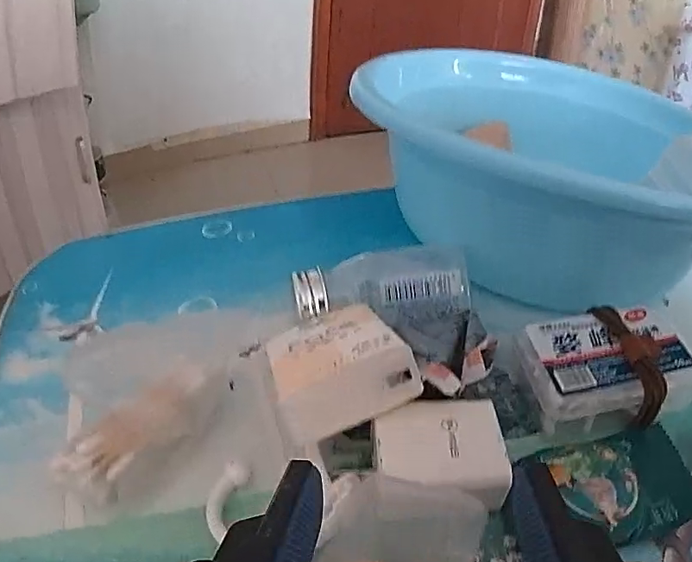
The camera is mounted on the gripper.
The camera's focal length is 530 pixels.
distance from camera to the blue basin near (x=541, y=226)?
9 inches.
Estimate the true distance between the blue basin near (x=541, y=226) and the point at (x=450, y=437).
4 inches.
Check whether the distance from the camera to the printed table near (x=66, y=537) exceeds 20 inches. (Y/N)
N.
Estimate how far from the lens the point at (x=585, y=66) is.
68 inches.
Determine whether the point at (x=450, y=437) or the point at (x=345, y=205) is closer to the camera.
The point at (x=450, y=437).
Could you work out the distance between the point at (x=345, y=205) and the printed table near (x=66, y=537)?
10 inches.
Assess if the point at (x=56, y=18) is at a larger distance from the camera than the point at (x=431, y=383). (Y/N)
Y.
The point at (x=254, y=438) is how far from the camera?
8 inches.
